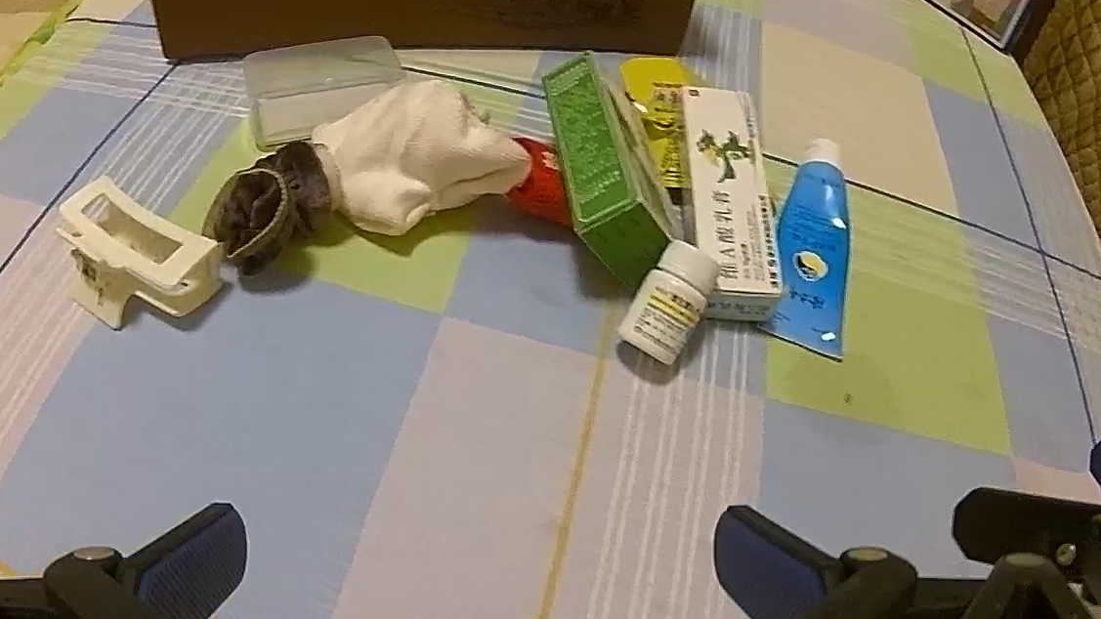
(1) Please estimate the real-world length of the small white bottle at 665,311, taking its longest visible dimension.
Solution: around 0.048 meters
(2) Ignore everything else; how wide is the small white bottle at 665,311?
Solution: around 0.028 meters
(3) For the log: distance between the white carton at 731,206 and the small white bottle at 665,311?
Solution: around 0.076 meters
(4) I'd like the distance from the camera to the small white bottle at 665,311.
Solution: around 0.287 meters
